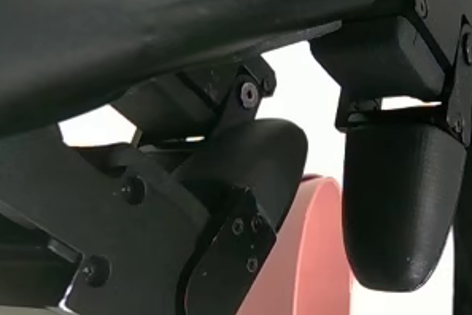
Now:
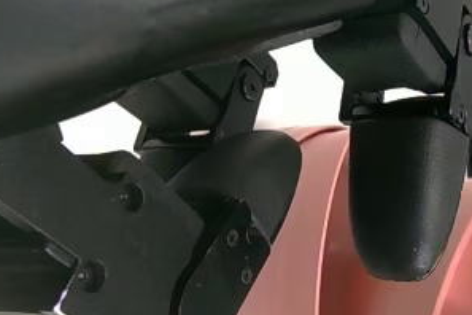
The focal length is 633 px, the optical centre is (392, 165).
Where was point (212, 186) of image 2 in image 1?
on the gripper
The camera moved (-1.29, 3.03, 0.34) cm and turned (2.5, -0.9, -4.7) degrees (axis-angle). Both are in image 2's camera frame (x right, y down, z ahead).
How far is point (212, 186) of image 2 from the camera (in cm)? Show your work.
Same point in image 1: it moves with the camera, so can't triangulate
Depth ~ 11.1 cm
